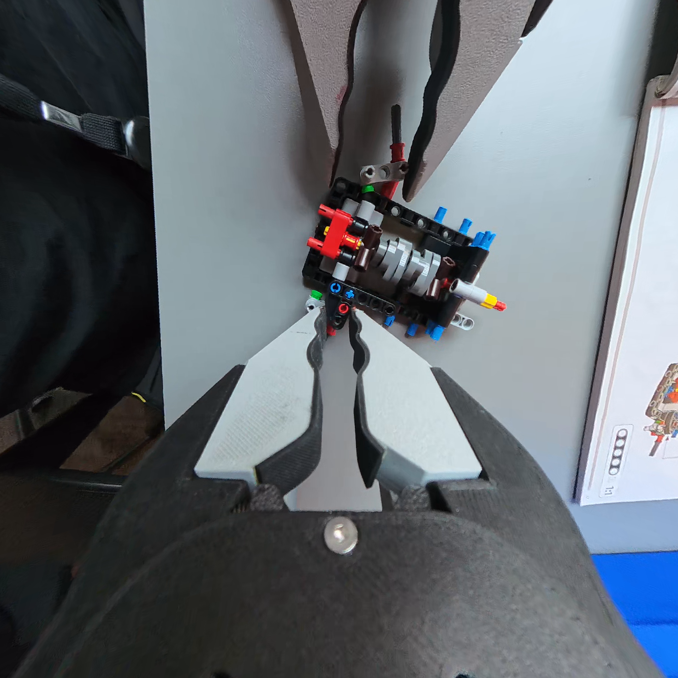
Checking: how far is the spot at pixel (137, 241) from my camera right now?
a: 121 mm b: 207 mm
b
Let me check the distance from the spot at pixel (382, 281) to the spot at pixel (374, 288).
6 mm
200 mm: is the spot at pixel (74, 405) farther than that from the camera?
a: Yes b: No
a
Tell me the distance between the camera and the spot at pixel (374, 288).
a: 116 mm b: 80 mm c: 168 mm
c
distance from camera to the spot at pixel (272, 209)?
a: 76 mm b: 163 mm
b
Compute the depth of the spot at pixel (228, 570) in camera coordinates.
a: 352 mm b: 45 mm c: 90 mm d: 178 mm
b
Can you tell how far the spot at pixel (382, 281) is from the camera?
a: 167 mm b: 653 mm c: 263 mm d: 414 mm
a
